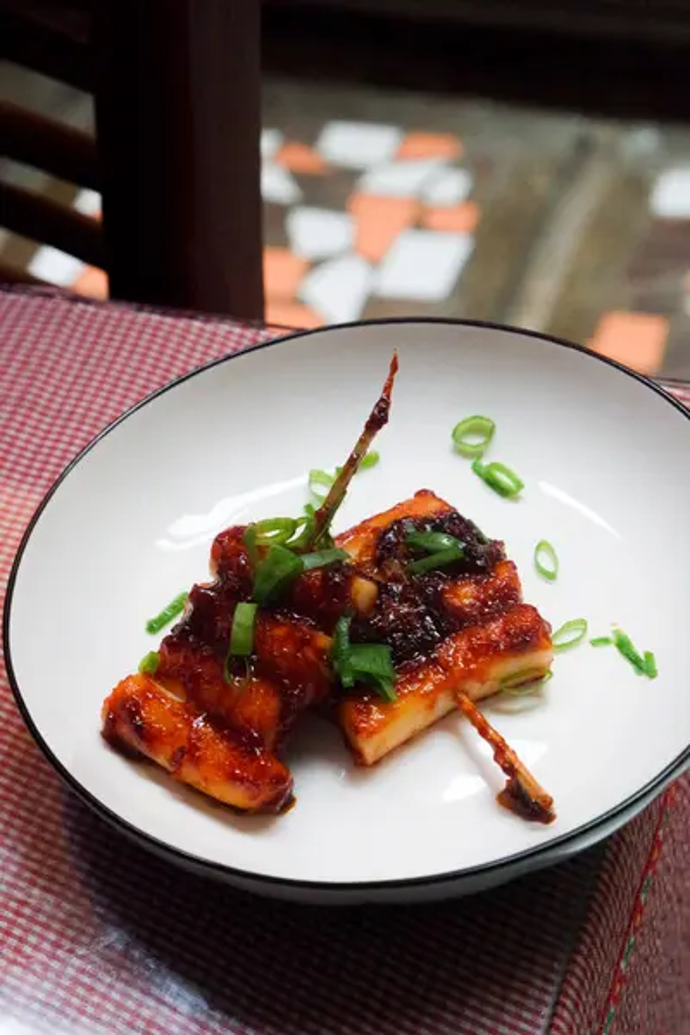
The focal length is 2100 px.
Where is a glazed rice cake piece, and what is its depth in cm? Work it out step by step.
Pixel: (437, 625)
Edges: (409, 739), (457, 514)
Size in the image = √((457 - 409)² + (739 - 514)²) = 230 px
Actual size ≈ 6.4 cm
Depth = focal length · actual size / size in the image = 2100 · 6.4 / 230 = 58.4 cm
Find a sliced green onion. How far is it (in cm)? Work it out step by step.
Pixel: (288, 570)
Edges: (254, 583), (344, 551)
Size in the image = √((344 - 254)² + (583 - 551)²) = 96 px
Actual size ≈ 2.6 cm
Depth = focal length · actual size / size in the image = 2100 · 2.6 / 96 = 56.9 cm
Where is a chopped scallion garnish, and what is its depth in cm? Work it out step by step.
Pixel: (363, 663)
Edges: (333, 633), (395, 696)
Size in the image = √((395 - 333)² + (696 - 633)²) = 88 px
Actual size ≈ 2.4 cm
Depth = focal length · actual size / size in the image = 2100 · 2.4 / 88 = 57.3 cm
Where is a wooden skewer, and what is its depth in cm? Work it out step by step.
Pixel: (354, 457)
Edges: (313, 545), (397, 354)
Size in the image = √((397 - 313)² + (545 - 354)²) = 209 px
Actual size ≈ 5.8 cm
Depth = focal length · actual size / size in the image = 2100 · 5.8 / 209 = 58.3 cm
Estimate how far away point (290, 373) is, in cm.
69.2
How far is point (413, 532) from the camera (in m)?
0.606
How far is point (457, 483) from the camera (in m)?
0.666
